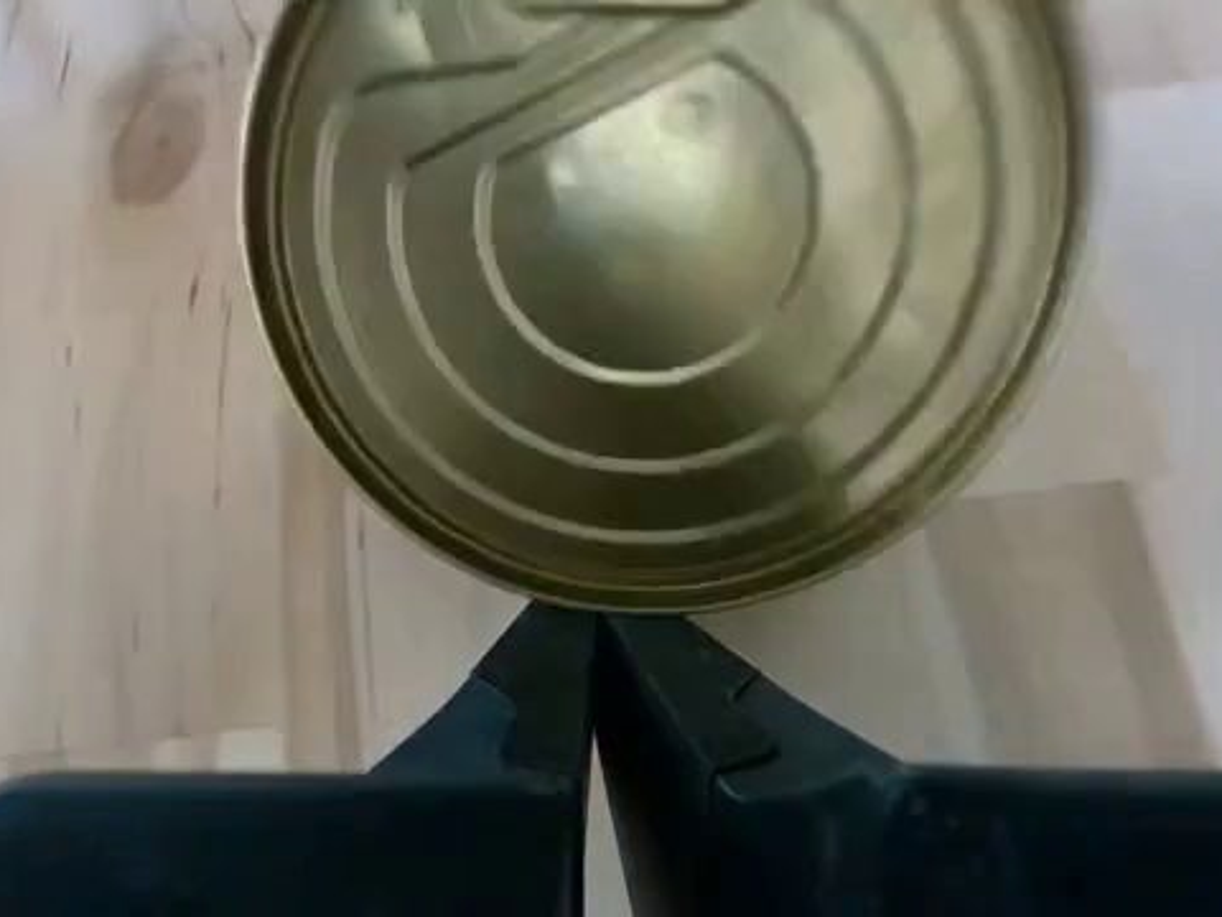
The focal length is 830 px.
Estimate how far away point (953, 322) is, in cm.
8.1
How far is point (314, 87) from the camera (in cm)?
8.6
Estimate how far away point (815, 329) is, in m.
0.085
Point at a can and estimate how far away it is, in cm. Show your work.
Position in the image: (660, 238)
Endpoints: (258, 306), (1062, 306)
Size in pixels = 1062 - 258 = 804 px
Real size ≈ 8.0 cm
Depth = focal length × real size / size in pixels = 830 × 8.0 / 804 = 8.3 cm
